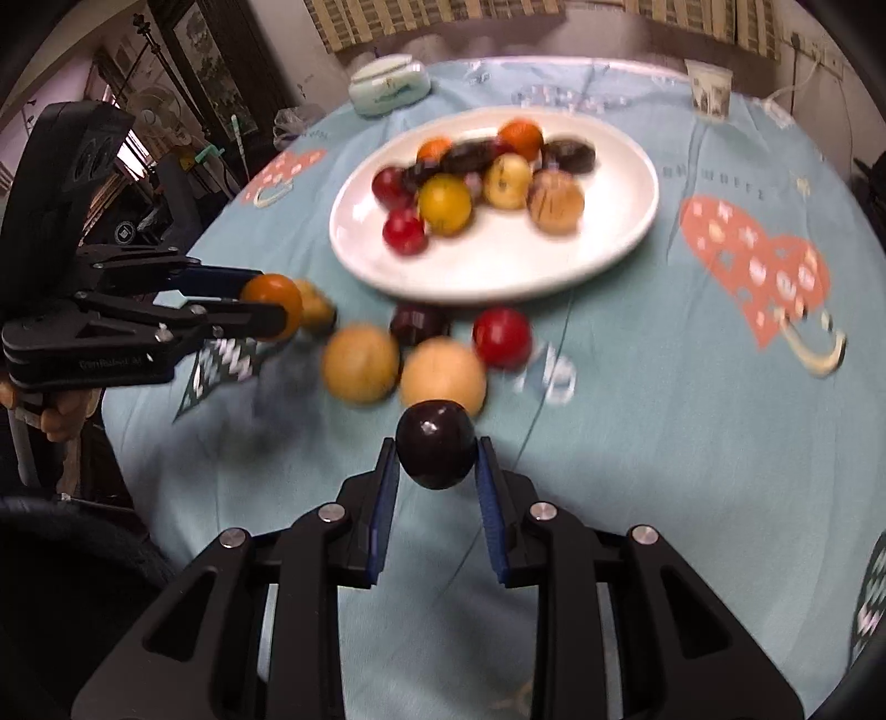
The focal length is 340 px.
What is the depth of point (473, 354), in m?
0.167
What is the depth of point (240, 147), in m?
1.244
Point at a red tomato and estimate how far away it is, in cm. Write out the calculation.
Location: (503, 333)
Edges: (502, 307), (502, 369)
Apparent size = 369 - 307 = 62 px
True size ~ 3.1 cm
Distance from the camera = focal length * true size / apparent size = 340 * 3.1 / 62 = 17.0 cm
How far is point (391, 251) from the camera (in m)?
0.241
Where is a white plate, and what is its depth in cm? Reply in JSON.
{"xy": [503, 258], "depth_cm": 21.0}
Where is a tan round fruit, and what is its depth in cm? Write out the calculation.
Location: (444, 368)
Edges: (404, 369), (485, 380)
Apparent size = sqrt((485 - 404)**2 + (380 - 369)**2) = 82 px
True size ~ 3.9 cm
Distance from the camera = focal length * true size / apparent size = 340 * 3.9 / 82 = 16.2 cm
